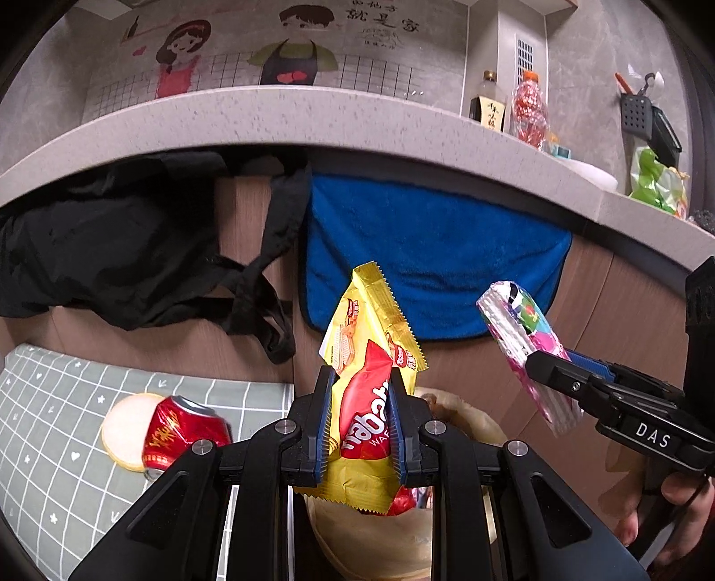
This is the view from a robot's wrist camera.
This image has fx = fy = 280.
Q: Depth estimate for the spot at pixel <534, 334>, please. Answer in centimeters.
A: 15
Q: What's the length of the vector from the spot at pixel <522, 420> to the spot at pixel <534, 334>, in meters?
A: 0.41
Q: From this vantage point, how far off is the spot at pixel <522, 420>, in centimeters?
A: 43
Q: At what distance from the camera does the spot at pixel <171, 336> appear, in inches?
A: 11
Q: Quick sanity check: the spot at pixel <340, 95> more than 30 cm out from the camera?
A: No.
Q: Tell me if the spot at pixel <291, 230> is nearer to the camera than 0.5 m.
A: Yes.
